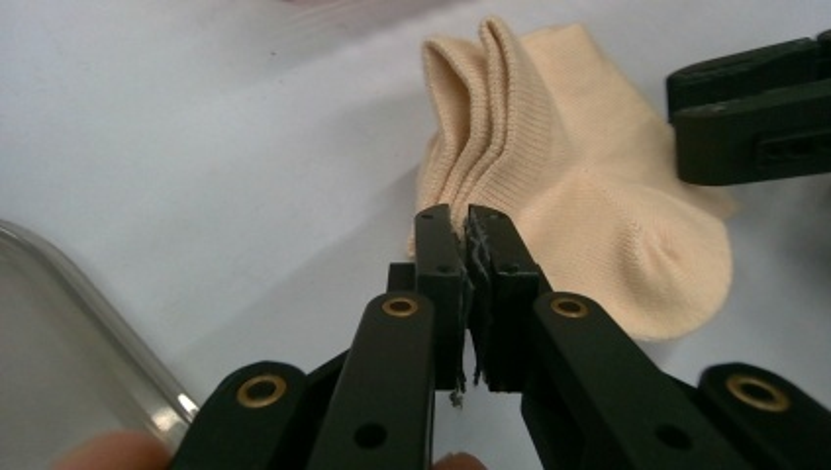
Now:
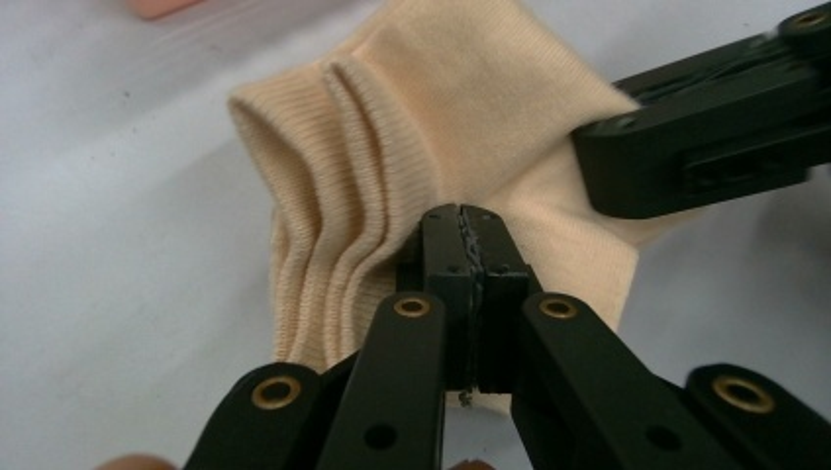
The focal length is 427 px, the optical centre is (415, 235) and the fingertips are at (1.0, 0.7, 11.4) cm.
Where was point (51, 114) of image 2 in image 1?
[214, 63]
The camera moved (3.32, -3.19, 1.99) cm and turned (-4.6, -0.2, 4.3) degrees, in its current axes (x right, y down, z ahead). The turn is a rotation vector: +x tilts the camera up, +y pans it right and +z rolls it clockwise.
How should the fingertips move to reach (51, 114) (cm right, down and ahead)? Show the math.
Same point in image 1: (214, 63)
Lens distortion: small
With the camera's turn undone = (214, 63) rotated by (4.6, 0.2, -4.3) degrees = (195, 38)
Shift in x = 195 - 51 = 144 px
Pixels from centre = 195 - 415 = -220 px
Depth = (focal length * move right - pixels from centre * move ahead) / shift = (427 * 3.32 - (-220) * 1.99) / 144 = (1417.64 - (-437.8)) / 144 = 1855.44 / 144 = 12.9 cm
Right of the camera = (x - centre x) * depth / focal length = (51 - 415) * 12.9 / 427 = -11.0 cm
Down from the camera = (y - centre y) * depth / focal length = (114 - 235) * 12.9 / 427 = -3.7 cm
Offset = (right, down, depth) - fingertips = (-11.0, -3.7, 12.9) - (1.0, 0.7, 11.4) = (-12.0, -4.4, 1.5) cm
Between the fingers? no
